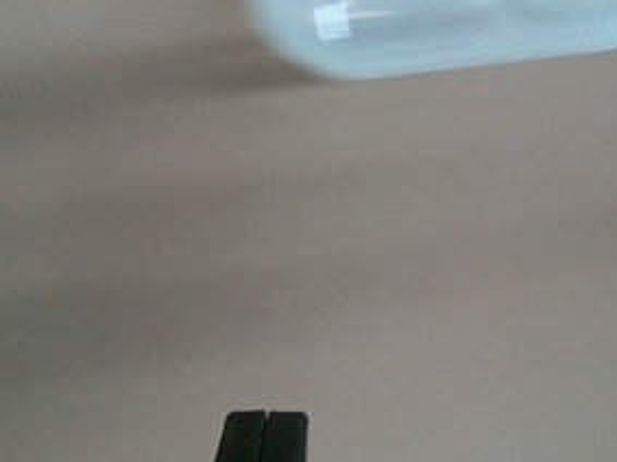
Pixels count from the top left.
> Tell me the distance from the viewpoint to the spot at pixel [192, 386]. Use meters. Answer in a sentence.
The camera's distance to the spot at pixel [192, 386] comes out to 0.347 m.
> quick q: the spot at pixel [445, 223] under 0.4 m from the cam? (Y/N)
Y
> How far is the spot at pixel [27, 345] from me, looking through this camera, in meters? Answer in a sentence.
The spot at pixel [27, 345] lies at roughly 0.331 m from the camera.
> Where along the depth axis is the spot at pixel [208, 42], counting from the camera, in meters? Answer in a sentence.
The estimated depth of the spot at pixel [208, 42] from the camera is 0.293 m.
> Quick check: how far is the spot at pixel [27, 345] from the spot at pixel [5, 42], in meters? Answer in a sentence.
distance from the spot at pixel [27, 345] to the spot at pixel [5, 42] is roughly 0.117 m
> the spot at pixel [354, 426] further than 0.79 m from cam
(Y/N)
N
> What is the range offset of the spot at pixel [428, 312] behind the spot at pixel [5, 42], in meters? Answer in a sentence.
The additional distance from the camera to the spot at pixel [428, 312], beyond the spot at pixel [5, 42], is 0.064 m.
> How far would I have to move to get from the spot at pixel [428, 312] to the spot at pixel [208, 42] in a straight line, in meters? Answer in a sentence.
The real-world distance between the spot at pixel [428, 312] and the spot at pixel [208, 42] is approximately 0.141 m.
